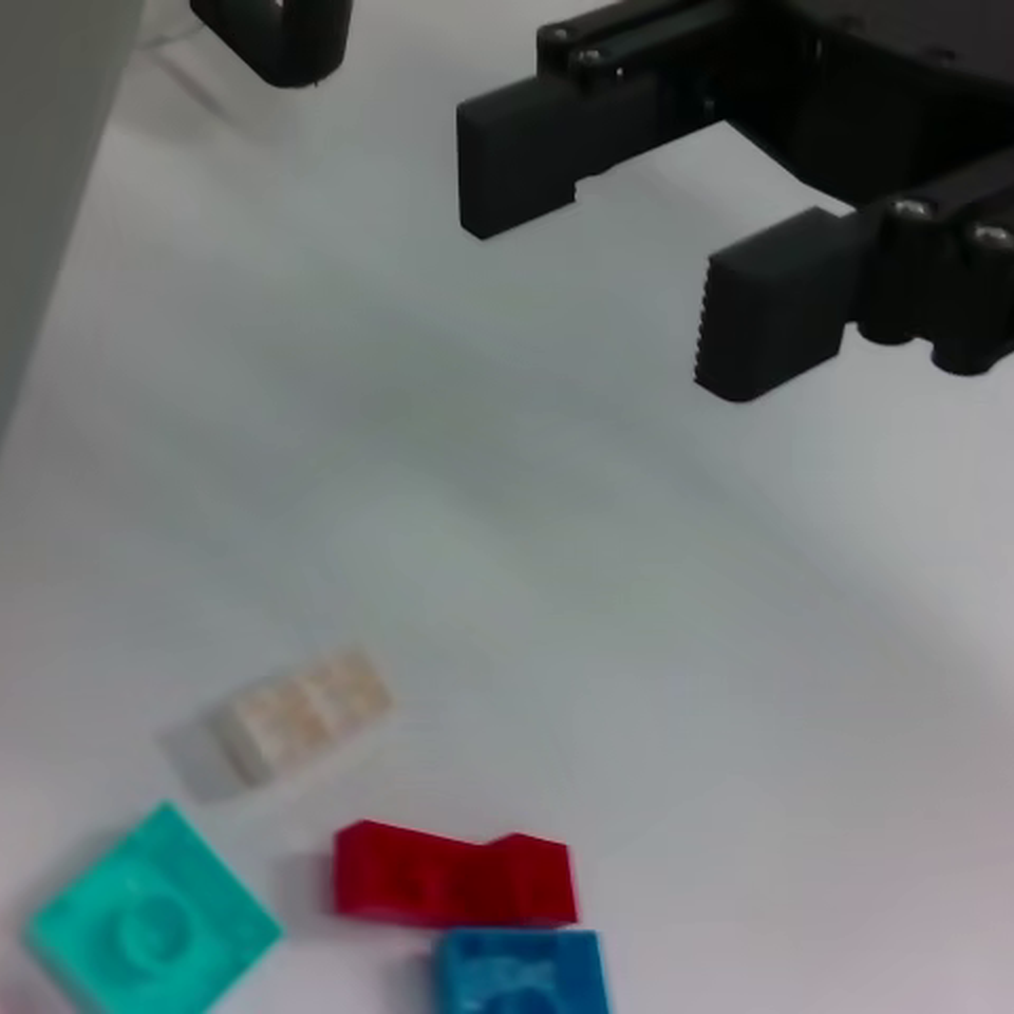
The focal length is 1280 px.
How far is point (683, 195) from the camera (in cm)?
40.5
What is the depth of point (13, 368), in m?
0.173
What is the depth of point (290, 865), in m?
0.245
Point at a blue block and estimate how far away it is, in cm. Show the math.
Location: (522, 974)
Edges: (432, 971), (603, 971)
Span in pixels = 603 - 432 = 171 px
True span ≈ 3.4 cm
Depth = focal length · true span / span in pixels = 1280 · 3.4 / 171 = 25.5 cm
